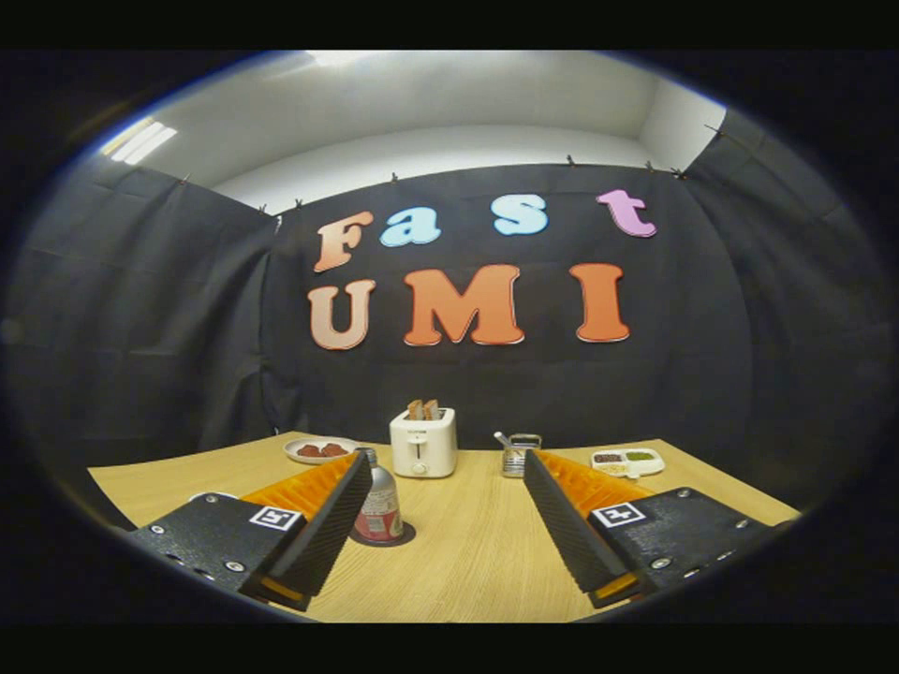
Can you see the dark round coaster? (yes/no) yes
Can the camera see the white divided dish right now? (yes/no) yes
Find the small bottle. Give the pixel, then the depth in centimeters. (379, 501), 38.0 centimeters
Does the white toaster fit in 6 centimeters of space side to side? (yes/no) no
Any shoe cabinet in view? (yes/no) no
